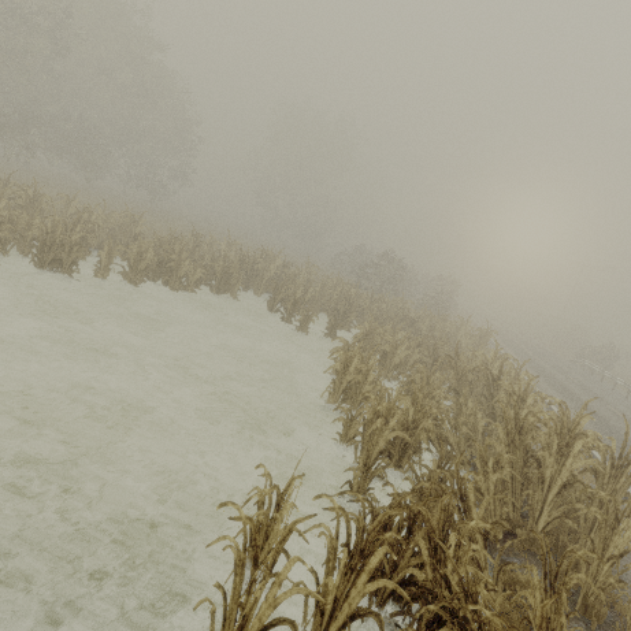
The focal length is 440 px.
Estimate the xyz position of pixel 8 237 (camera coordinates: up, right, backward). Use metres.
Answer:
(2.14, -8.15, -12.04)

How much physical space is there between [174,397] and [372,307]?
37.0ft

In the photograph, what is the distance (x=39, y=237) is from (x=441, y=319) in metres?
16.5

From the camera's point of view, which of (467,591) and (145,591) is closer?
(467,591)

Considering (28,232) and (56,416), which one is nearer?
(56,416)

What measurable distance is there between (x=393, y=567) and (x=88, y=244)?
13.5 m

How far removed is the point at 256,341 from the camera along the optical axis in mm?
14184

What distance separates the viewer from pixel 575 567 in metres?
5.97

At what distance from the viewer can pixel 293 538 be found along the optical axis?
6118mm

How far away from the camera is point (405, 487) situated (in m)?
8.41

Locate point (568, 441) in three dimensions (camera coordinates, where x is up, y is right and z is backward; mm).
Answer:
(-1752, 3583, -6134)

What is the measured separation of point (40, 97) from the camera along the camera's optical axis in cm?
2731

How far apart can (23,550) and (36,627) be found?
0.88 metres

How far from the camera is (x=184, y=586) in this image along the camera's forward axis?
489 cm

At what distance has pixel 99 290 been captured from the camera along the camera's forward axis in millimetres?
13141

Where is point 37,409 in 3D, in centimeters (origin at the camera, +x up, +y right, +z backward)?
(-139, -418, -699)

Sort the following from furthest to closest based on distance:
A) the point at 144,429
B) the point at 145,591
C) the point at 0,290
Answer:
the point at 0,290, the point at 144,429, the point at 145,591

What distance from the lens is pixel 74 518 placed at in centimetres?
528

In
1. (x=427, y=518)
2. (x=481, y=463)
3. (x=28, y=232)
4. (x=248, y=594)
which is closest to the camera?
(x=248, y=594)

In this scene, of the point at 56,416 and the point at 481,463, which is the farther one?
the point at 56,416

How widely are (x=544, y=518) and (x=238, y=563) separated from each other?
4.83 meters
